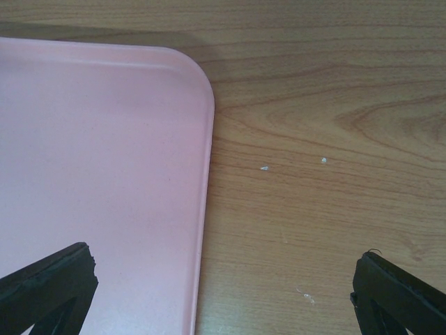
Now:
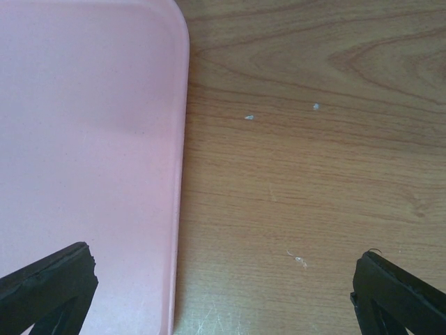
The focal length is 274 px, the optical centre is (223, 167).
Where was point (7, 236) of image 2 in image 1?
hidden
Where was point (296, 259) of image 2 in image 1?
[304, 295]
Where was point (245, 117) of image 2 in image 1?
[261, 168]
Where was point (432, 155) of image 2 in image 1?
[427, 205]
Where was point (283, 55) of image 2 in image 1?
[295, 115]
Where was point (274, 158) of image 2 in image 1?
[286, 204]
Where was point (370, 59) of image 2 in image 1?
[372, 120]
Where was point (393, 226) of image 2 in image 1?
hidden
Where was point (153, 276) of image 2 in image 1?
[174, 308]
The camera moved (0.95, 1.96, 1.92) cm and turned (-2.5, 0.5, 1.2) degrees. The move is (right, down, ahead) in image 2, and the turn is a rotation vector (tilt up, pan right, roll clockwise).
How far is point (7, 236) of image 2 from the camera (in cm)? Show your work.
Same point in image 1: hidden, so can't triangulate
Depth ≈ 16.3 cm
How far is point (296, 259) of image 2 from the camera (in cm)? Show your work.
Same point in image 1: (304, 295)
Lens distortion: small
With the camera's turn undone = (304, 295) rotated by (2.5, -0.5, -1.2) degrees = (302, 279)
Disparity in y = 279 - 259 = 20 px
Pixels from centre = 279 - 167 = 112 px
Depth = (focal length · move down - pixels from centre · move ahead) / disparity = (274 · 1.96 - 112 · 1.92) / 20 = (537.04 - 215.04) / 20 = 322 / 20 = 16.1 cm
